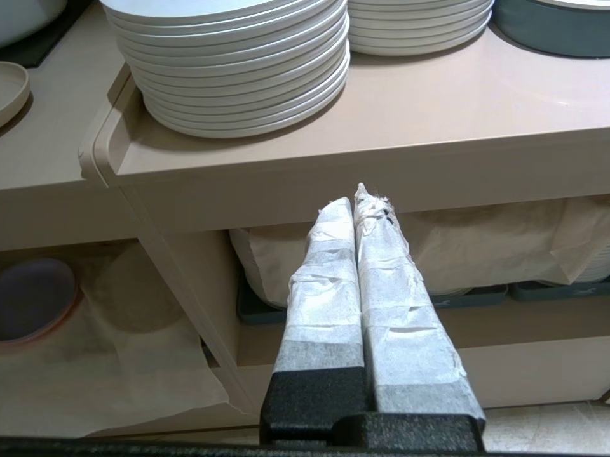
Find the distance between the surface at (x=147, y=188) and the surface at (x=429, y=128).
about 0.296 meters
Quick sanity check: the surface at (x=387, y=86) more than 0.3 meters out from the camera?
yes
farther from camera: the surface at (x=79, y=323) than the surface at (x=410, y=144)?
yes
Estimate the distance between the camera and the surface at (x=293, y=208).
about 0.456 meters
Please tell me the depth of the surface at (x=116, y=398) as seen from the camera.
about 0.786 meters
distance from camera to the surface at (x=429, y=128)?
about 0.407 meters
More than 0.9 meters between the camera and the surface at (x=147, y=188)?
no
